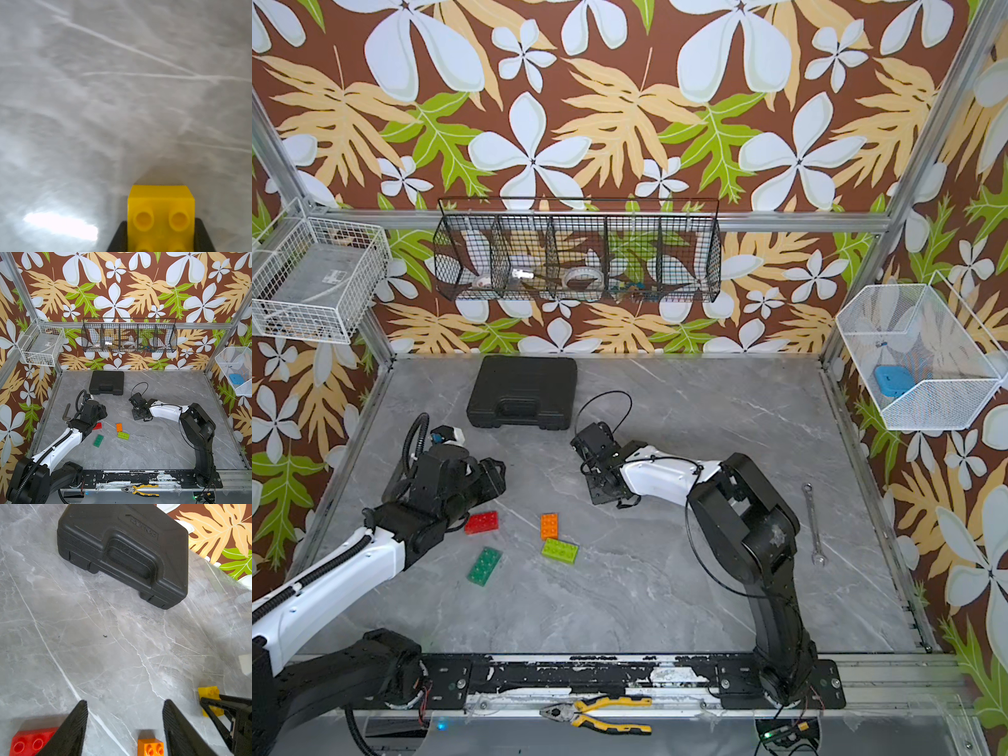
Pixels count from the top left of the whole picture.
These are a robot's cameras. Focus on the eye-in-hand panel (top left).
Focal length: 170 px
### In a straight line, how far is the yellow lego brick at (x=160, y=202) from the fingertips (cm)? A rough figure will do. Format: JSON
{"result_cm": 3}

